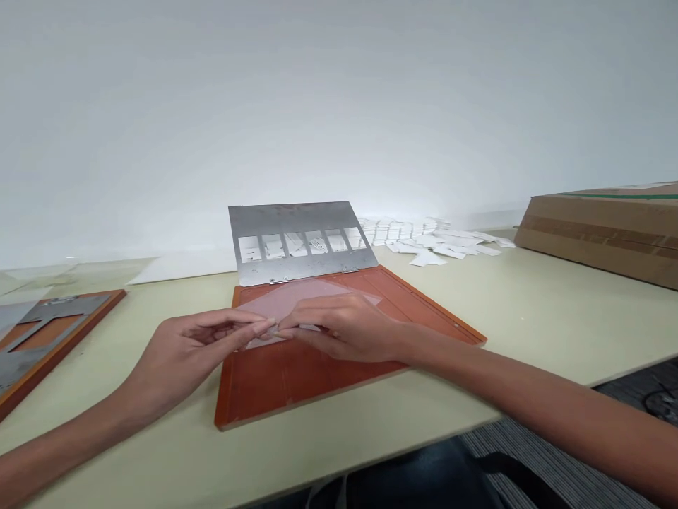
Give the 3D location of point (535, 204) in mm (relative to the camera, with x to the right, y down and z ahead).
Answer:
(511, -174, 572)

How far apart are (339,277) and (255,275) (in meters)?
0.160

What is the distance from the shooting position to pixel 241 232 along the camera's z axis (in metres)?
0.467

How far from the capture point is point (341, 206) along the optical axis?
549 mm

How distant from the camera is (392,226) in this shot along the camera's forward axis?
66.2cm

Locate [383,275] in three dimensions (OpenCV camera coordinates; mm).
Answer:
(92, 56, 456)

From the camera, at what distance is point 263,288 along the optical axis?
0.413 metres

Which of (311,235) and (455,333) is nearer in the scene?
(455,333)

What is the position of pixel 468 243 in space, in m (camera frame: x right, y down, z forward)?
(0.378, -0.042, 0.646)

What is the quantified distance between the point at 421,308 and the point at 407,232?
406mm

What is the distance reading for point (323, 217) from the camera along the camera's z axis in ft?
1.714

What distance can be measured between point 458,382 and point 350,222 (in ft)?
1.389

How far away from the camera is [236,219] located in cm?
47.4

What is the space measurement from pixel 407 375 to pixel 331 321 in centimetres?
12.6

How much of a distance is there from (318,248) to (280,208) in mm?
164

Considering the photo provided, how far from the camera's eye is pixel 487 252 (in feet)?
1.939

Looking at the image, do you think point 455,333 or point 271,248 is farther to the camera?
point 271,248

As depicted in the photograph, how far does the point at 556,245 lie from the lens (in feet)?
1.816

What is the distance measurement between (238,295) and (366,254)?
276mm

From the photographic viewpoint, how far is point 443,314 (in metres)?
0.327
